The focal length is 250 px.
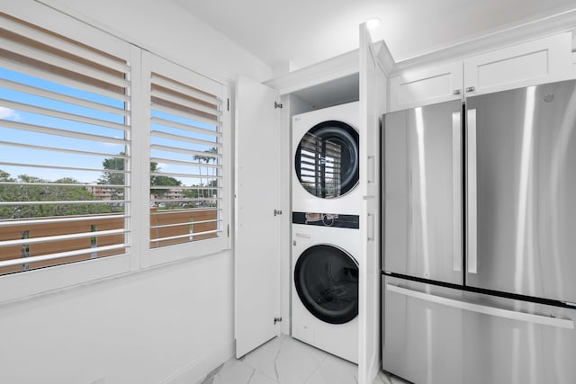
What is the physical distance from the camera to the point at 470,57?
1.59 m

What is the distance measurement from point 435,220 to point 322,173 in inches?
34.3

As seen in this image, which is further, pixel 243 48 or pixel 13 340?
pixel 243 48

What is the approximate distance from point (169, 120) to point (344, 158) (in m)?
1.26

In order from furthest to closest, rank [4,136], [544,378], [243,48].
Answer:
[243,48] → [544,378] → [4,136]

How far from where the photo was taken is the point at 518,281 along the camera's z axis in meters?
1.31

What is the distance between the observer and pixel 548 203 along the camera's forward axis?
1254 mm

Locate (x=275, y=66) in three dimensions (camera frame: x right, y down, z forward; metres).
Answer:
(-0.12, -1.22, 2.45)

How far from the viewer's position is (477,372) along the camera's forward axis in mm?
1409

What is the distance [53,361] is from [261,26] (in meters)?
2.29

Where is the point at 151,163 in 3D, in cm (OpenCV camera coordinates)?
(-83, -17, 153)

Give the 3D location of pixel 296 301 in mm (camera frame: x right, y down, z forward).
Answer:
(75, 962, 2207)

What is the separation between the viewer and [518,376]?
4.30 feet

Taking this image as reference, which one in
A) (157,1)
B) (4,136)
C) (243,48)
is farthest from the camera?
(243,48)

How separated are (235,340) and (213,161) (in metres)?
1.43

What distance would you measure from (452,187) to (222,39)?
1.95m

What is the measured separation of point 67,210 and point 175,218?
0.55 m

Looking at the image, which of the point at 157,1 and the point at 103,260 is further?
the point at 157,1

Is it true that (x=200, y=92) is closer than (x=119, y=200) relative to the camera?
No

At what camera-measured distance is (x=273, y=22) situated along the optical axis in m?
1.81

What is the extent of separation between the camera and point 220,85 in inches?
75.7

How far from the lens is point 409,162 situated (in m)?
1.64

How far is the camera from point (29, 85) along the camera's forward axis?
1.08m
